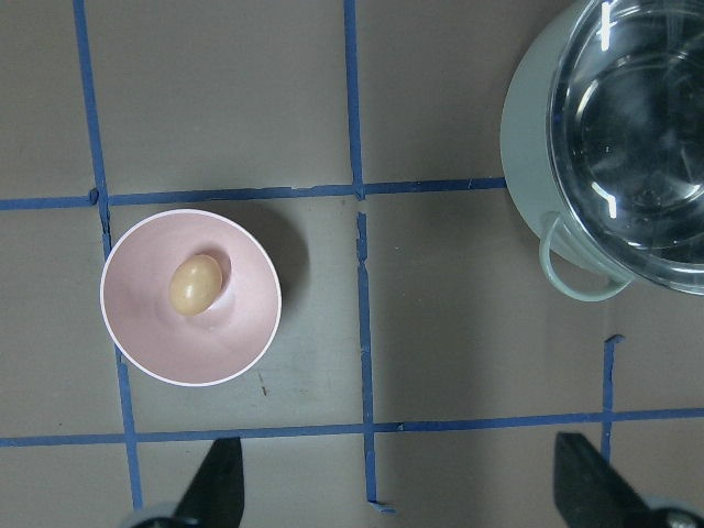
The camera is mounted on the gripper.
Looking across the image horizontally, which side of the pink bowl @ (209,347) are the gripper fingers on?
1) left
2) right
2
From the lid, which vertical direction in the image leads to the pink bowl @ (209,347)? Select up or down.
1) down
2) up
1
Going by the photo, to move the pink bowl @ (209,347) to where the lid is, would you go right or left?
1) left
2) right
2
From the lid, which vertical direction in the image leads to the egg? Select up or down.
1) down
2) up
1
